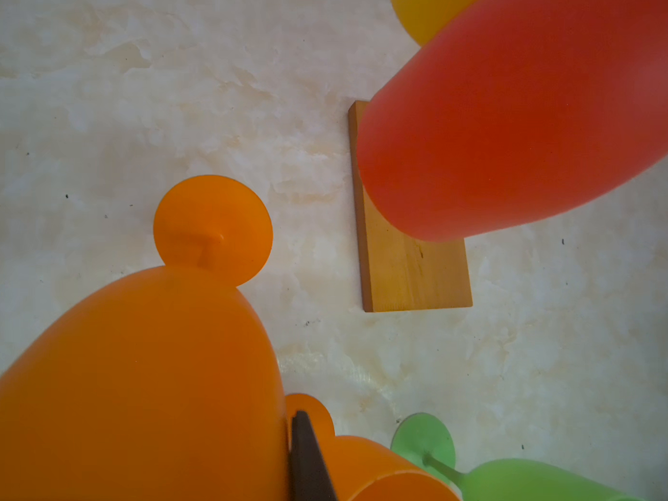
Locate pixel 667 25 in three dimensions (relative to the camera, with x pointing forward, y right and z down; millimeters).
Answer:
(84, 73, -47)

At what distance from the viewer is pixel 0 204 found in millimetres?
225

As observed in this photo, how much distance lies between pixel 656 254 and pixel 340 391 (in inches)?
20.56

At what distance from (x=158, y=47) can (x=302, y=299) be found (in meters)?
0.276

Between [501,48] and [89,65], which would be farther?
[89,65]

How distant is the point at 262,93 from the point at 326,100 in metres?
0.073

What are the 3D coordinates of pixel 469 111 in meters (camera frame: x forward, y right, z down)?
(0.111, 0.042, -0.042)

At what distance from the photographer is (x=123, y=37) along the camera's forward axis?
285 millimetres

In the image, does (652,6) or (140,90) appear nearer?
(652,6)

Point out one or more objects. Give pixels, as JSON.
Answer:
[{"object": "wine glass", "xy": [135, 407]}]

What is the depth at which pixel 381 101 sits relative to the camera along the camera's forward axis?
0.148 metres

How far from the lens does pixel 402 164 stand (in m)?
0.136

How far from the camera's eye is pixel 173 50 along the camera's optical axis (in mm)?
302

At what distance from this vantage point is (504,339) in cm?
41.0

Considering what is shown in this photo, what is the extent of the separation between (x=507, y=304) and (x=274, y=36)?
396 millimetres

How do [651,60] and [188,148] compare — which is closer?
[651,60]

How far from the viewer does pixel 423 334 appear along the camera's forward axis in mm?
366

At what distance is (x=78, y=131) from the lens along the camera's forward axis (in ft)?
0.842
